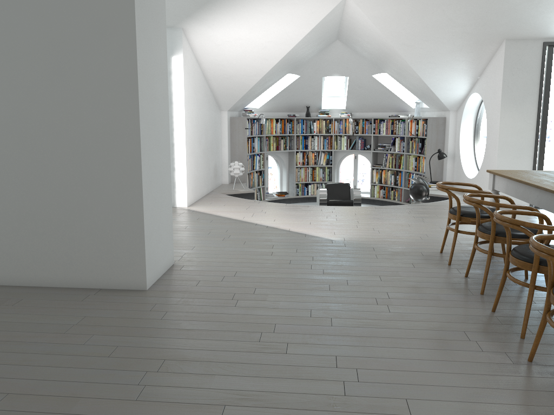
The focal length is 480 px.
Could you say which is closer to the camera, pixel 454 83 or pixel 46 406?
pixel 46 406

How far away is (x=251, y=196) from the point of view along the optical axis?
8956 millimetres

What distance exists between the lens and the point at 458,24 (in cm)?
654

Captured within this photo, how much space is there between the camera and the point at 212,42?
7.20 metres

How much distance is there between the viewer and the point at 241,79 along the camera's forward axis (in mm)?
8277

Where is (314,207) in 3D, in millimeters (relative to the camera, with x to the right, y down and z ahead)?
(570, 214, 7268)

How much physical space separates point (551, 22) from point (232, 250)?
207 inches

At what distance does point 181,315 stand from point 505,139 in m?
5.75

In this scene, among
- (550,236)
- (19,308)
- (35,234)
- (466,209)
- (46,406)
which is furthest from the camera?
(466,209)

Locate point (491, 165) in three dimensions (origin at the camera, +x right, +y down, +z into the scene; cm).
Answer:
(327, -43, 731)

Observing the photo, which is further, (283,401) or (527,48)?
(527,48)

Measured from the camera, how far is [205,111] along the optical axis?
8.34 m

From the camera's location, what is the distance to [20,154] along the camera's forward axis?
367 centimetres

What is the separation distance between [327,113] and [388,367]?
9.32 m

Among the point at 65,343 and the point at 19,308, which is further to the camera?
the point at 19,308

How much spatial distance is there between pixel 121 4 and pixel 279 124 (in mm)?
7763

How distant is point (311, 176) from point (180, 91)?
5.26 metres

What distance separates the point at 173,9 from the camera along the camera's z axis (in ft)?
21.2

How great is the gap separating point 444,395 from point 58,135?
10.2 feet

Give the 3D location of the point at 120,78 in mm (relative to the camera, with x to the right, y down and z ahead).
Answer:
(-1142, -839, 3508)

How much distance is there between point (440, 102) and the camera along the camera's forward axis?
29.5 ft

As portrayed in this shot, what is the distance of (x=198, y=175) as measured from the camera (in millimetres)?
7885

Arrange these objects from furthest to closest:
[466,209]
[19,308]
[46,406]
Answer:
[466,209]
[19,308]
[46,406]
